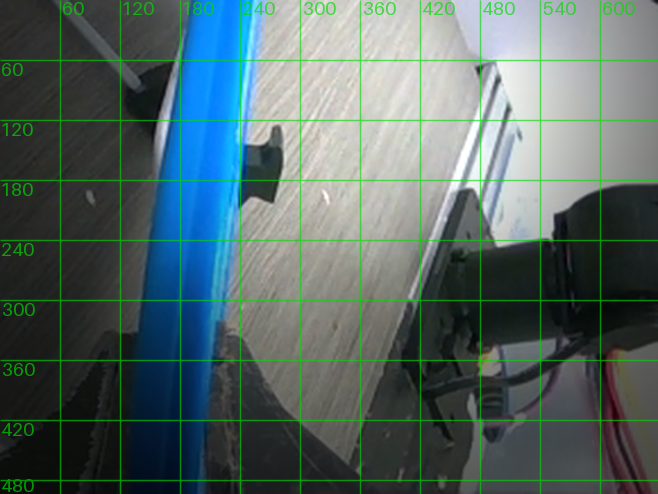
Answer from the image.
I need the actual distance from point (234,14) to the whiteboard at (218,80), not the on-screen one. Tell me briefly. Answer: Straight-line distance, point (234,14) to the whiteboard at (218,80): 0.7 centimetres.
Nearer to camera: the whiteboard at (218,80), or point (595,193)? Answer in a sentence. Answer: Of the whiteboard at (218,80) and point (595,193), nearest the camera position is the whiteboard at (218,80).
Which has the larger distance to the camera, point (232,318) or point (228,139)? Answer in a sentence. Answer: As for point (232,318) and point (228,139), the farther away is point (232,318).
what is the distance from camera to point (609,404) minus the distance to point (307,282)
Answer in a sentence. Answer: Point (609,404) is farther from the camera than point (307,282) by 52.7 centimetres.
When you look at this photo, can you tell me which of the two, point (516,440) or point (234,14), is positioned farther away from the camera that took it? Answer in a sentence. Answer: Out of point (516,440) and point (234,14), the one further from the camera is point (516,440).
